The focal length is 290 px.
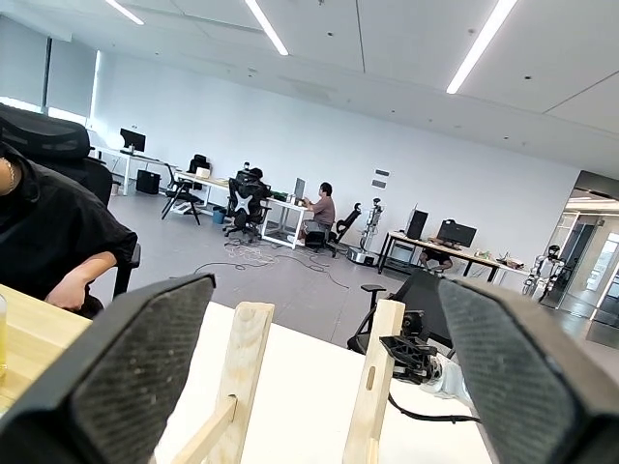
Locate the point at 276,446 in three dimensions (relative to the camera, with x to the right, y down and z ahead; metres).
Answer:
(-0.065, 0.282, 0.433)

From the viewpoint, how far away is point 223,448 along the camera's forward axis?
0.290 m

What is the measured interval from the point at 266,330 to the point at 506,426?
0.841 ft

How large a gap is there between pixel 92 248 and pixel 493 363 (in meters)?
1.149

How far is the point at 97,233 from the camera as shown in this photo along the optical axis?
931mm

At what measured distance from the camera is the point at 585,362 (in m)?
0.050

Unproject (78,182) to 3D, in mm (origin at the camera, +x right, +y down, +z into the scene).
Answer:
(-942, -286, 1145)

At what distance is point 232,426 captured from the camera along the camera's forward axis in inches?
11.41

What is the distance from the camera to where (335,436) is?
48.2cm

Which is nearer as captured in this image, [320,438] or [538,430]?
[538,430]

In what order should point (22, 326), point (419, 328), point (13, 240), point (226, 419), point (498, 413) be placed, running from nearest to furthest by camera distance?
point (498, 413), point (226, 419), point (419, 328), point (22, 326), point (13, 240)

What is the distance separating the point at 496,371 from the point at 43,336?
721 millimetres

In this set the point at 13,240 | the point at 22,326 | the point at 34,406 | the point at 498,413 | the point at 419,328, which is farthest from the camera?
the point at 13,240

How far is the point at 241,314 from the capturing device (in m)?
0.294

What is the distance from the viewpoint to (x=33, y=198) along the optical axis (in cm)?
81.7

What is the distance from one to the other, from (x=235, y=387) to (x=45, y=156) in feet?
4.289

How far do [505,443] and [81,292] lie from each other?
108.4cm

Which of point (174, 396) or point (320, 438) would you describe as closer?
point (174, 396)

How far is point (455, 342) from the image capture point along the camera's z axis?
0.284 ft

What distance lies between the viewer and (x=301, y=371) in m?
0.617

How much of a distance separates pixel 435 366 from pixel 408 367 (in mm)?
40

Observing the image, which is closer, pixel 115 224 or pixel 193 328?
pixel 193 328

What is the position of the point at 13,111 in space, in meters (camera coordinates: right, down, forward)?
(-1.107, -0.519, 1.034)
